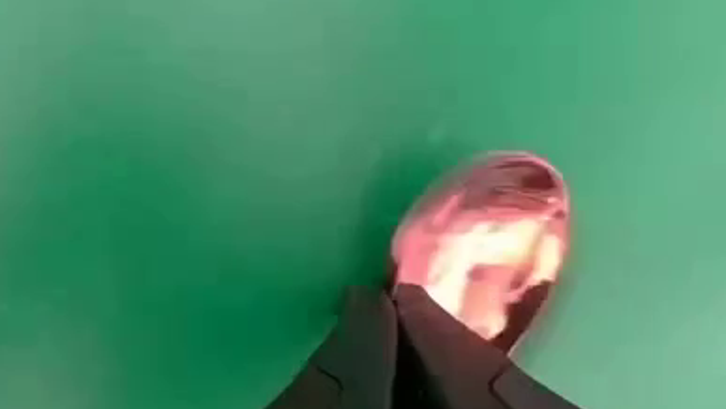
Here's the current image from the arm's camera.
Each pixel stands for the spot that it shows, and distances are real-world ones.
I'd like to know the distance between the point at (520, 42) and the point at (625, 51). 2.7cm
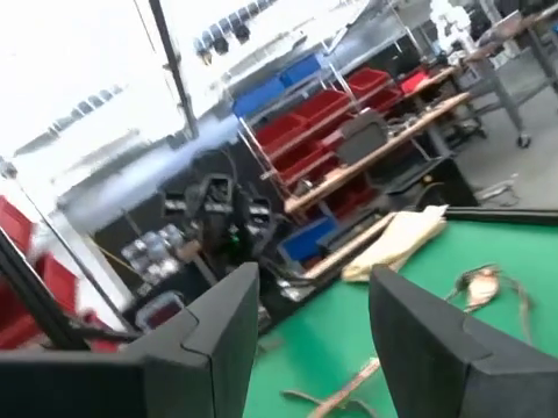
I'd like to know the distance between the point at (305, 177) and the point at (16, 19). 271.1cm
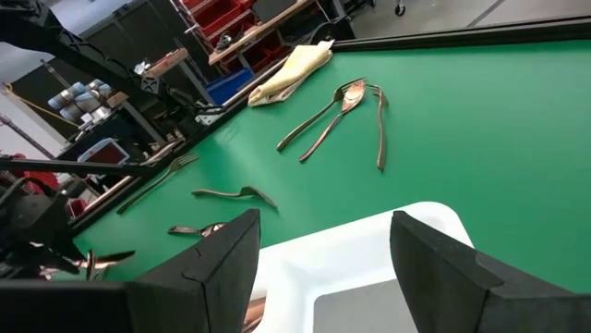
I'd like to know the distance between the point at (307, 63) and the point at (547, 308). 65.4cm
